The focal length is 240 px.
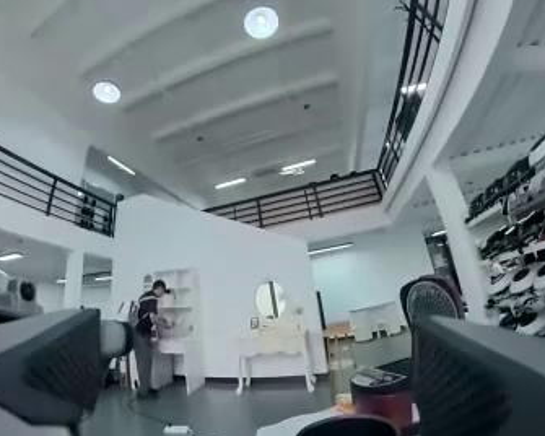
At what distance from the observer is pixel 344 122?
704.3 cm

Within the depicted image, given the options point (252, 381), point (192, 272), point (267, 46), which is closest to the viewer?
point (252, 381)

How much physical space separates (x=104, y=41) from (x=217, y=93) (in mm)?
2820

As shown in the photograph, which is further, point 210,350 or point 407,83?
point 210,350

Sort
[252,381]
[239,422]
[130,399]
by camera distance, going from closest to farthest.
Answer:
[239,422] < [130,399] < [252,381]

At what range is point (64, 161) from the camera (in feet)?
13.451

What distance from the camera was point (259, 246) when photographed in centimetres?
394.9

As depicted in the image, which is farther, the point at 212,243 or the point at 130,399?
the point at 212,243

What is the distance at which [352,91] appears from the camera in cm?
543.9

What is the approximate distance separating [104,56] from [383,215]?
22.369ft

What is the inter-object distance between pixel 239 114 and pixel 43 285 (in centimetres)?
841.2

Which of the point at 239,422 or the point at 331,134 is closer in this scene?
the point at 239,422

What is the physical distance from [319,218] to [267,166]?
12.774 ft

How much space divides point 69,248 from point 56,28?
14.094ft

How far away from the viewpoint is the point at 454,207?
251.6cm

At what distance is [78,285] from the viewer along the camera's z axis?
380.0 cm

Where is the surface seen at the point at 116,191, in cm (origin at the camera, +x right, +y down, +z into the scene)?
(-479.8, -78.1, 670.0)

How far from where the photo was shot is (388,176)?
16.693 feet

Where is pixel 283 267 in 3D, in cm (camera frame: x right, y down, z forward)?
(17.9, 76.5, 377.9)

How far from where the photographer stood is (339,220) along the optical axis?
5252 mm

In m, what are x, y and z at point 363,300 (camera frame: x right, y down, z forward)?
(2.132, 1.924, 5.541)

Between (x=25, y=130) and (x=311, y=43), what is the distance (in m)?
6.307

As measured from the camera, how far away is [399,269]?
5.612 metres
